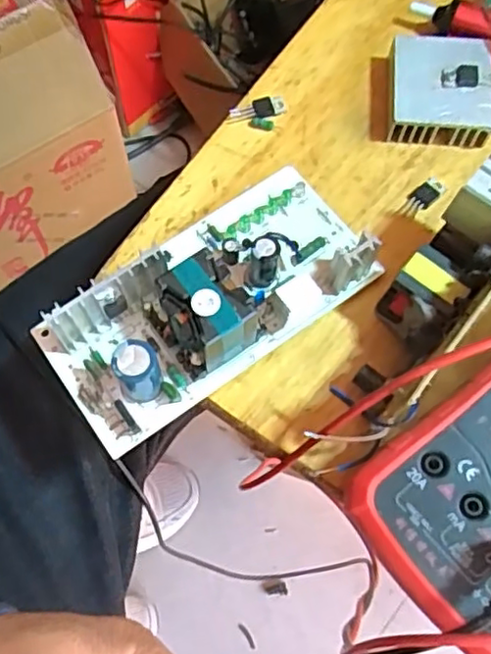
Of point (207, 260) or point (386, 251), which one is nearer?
point (207, 260)

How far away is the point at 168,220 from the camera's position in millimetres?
314

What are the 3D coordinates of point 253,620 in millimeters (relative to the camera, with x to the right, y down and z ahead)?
(9, 343, 748)

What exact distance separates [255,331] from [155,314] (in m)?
0.04

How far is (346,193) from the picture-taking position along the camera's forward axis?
32.2cm

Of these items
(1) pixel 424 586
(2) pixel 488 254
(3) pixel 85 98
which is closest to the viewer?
(1) pixel 424 586

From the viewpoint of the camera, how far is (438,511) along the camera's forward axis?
0.23 metres

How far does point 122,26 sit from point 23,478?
0.65 m

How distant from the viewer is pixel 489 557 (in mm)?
225

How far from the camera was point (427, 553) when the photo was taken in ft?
0.75

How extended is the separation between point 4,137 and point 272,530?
1.759ft

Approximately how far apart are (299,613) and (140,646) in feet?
1.93

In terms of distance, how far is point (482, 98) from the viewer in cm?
32.5

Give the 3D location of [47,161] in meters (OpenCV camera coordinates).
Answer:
(-0.209, -0.174, 0.671)

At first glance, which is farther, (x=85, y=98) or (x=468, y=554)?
(x=85, y=98)

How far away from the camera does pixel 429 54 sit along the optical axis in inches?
13.13

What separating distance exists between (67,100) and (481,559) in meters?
0.58

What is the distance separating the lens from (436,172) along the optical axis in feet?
1.08

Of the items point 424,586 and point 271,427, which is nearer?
point 424,586

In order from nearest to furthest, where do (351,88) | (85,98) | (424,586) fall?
(424,586) < (351,88) < (85,98)

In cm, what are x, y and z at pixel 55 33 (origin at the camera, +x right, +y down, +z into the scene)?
(-18.1, -27.8, 61.0)

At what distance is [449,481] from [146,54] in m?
0.80

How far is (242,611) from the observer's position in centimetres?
75.1
